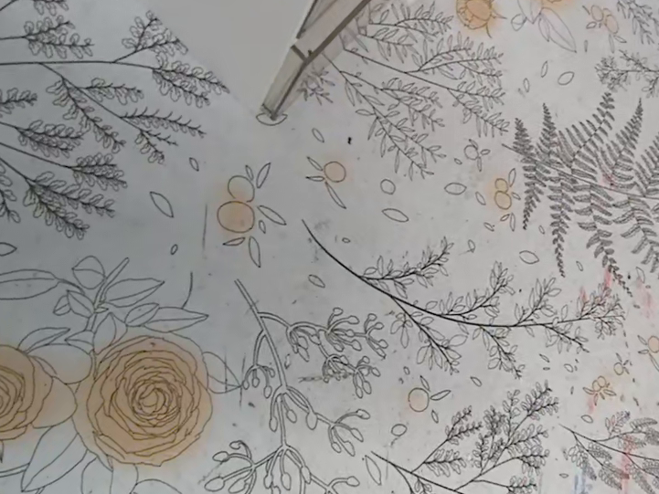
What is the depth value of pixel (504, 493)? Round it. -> I'd estimate 24 centimeters.
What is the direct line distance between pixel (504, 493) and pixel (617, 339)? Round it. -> Roughly 9 centimeters.
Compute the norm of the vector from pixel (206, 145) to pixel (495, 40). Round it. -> Best guess: 14 centimeters.
